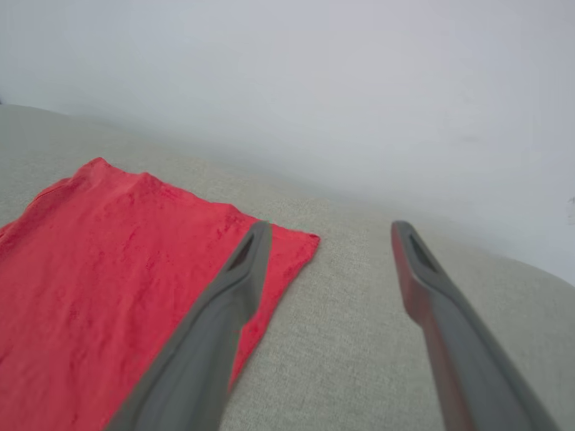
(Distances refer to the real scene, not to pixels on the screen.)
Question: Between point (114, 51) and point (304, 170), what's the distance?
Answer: approx. 470 mm

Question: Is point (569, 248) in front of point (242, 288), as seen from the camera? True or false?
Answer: false

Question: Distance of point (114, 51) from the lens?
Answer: approx. 671 mm

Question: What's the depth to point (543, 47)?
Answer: approx. 337 mm

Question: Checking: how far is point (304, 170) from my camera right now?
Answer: approx. 637 mm

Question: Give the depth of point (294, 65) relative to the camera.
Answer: approx. 506 mm

